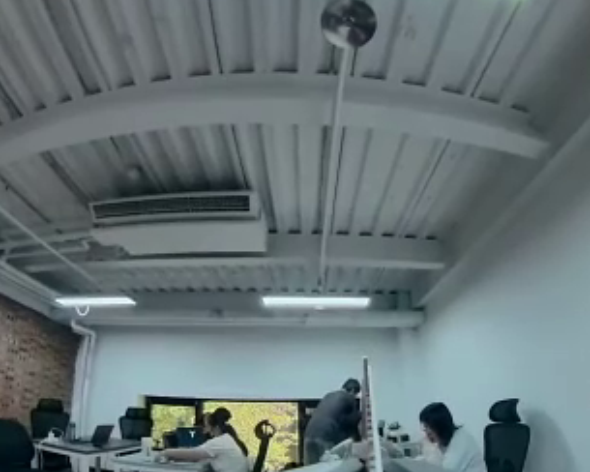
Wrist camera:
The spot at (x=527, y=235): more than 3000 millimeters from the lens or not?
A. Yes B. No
B
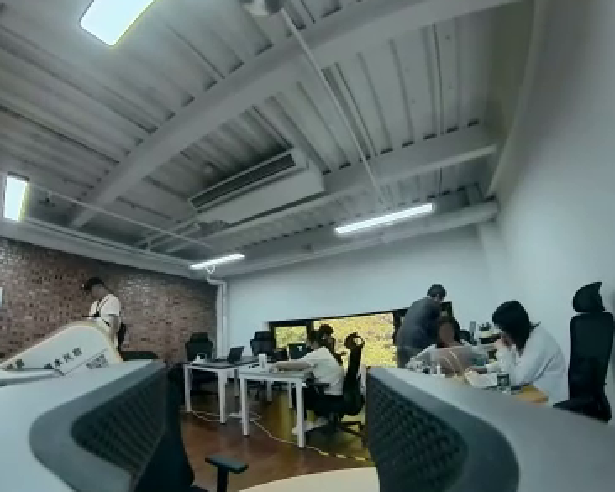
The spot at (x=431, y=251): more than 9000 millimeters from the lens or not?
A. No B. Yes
A
